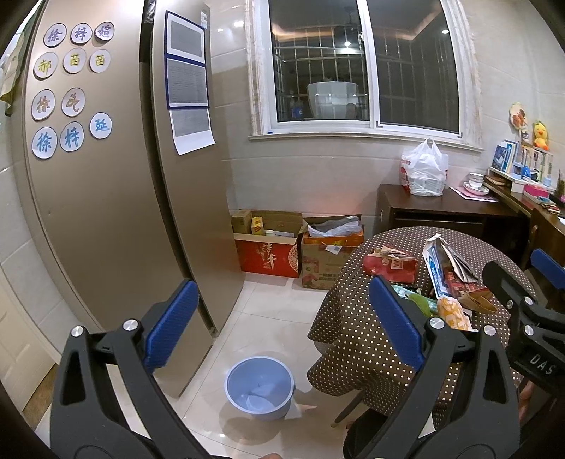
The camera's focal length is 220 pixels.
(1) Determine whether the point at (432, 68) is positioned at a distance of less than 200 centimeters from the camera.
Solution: yep
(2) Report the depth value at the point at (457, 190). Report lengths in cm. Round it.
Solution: Close to 109 centimeters.
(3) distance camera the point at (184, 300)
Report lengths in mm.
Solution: Maybe 94 millimeters.
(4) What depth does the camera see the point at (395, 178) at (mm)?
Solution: The camera is 1255 millimeters from the point at (395, 178).
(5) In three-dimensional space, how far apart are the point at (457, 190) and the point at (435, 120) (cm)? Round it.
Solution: Estimated: 50 centimeters.
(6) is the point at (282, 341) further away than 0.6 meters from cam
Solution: yep
